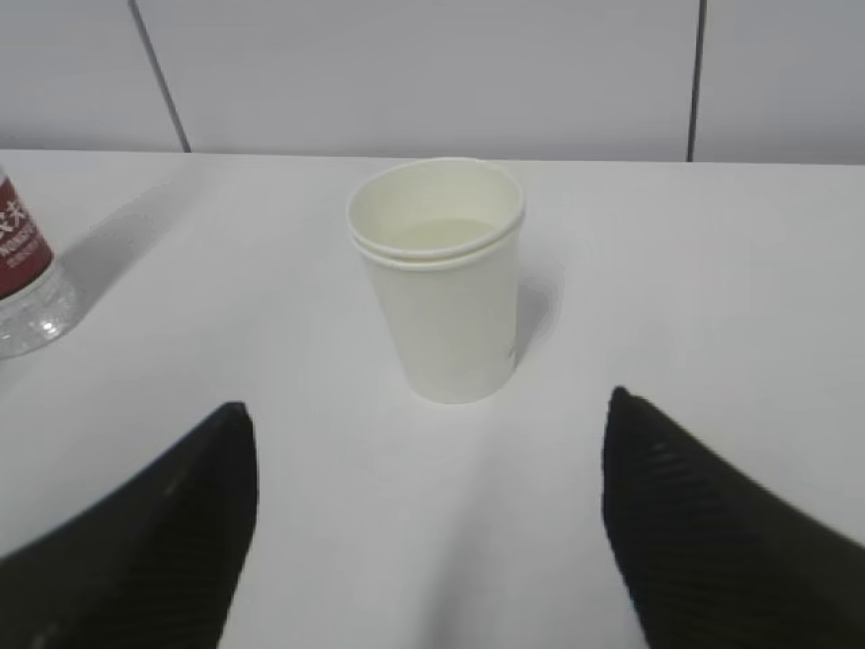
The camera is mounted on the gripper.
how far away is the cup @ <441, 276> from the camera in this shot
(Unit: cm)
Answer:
Around 24.0 cm
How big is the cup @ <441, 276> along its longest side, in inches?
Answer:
Around 4.1 in
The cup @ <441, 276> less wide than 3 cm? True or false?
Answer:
False
